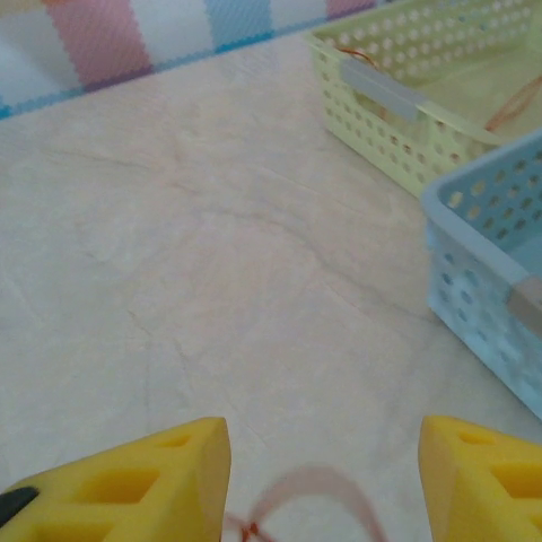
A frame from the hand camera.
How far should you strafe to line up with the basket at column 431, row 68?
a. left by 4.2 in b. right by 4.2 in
b.
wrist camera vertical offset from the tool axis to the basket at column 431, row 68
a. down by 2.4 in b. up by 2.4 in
b.
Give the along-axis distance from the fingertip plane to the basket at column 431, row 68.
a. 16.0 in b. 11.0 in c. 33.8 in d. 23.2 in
a.
